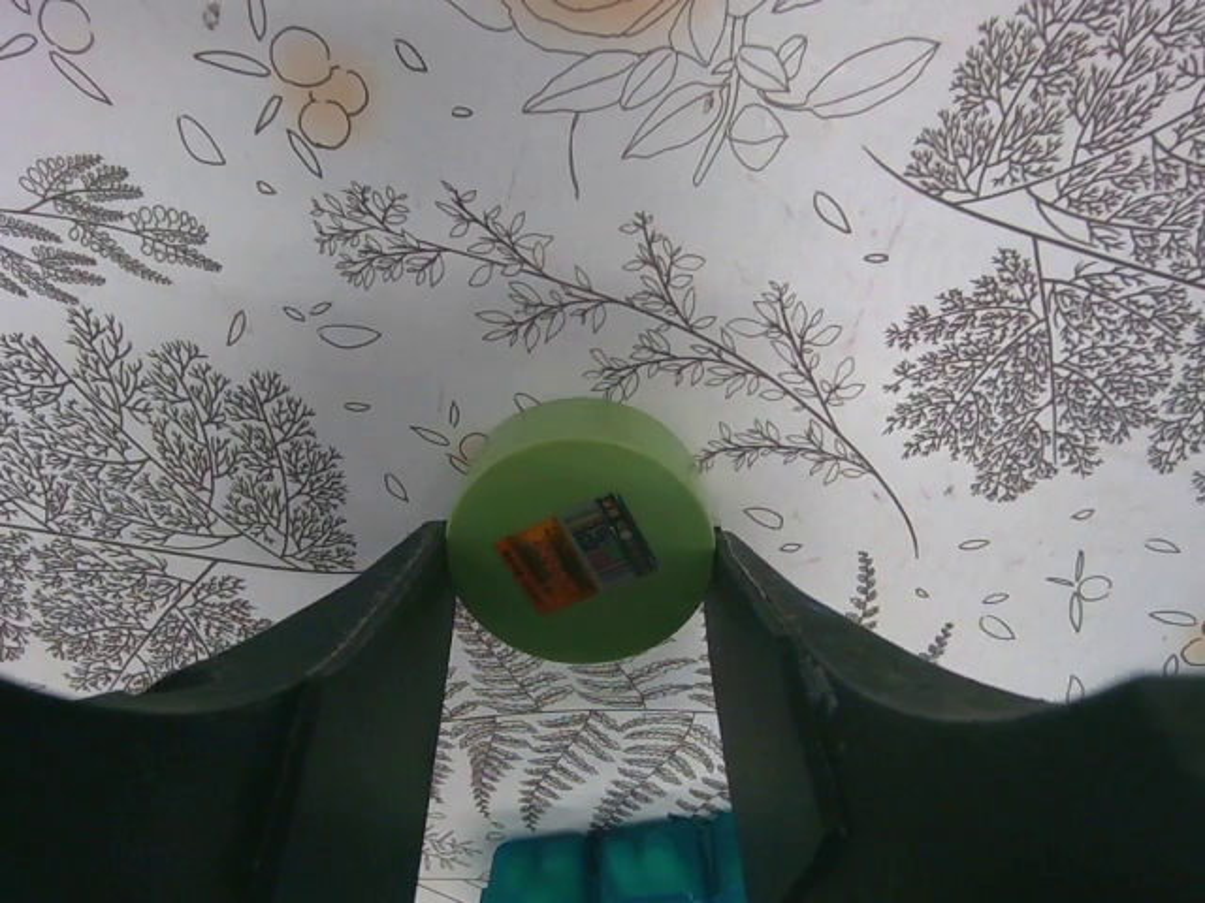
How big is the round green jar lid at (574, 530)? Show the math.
Real span ≈ 4.7 cm
Edges: (449, 530), (712, 530)
Span in the image = 712 − 449 = 263 px
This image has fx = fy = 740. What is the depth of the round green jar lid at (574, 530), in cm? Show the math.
Distance = focal length × real span ÷ span in the image = 740 × 4.7 ÷ 263 = 13.2 cm
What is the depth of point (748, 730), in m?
0.106
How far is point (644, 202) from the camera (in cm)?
12.3
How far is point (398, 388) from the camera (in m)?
0.139
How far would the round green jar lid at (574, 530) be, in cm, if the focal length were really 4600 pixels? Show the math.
Distance = focal length × real span ÷ span in the image = 4600 × 4.7 ÷ 263 = 82.2 cm
